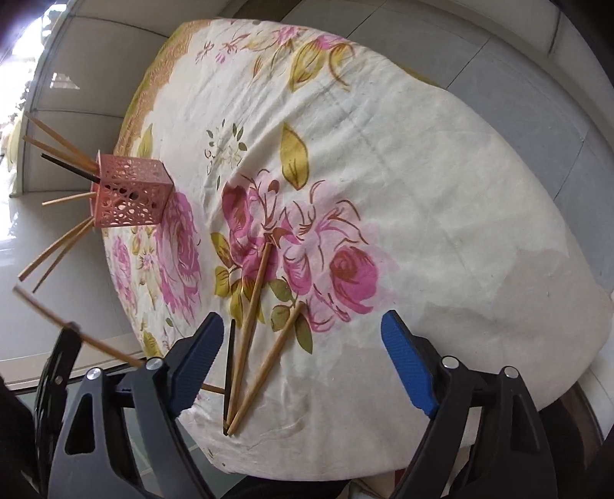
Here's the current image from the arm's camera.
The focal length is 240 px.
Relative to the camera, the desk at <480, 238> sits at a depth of 3.7 inches.
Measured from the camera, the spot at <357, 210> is 5.3 inches away.
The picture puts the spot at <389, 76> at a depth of 4.4 inches.
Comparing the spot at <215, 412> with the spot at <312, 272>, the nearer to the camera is the spot at <312, 272>.
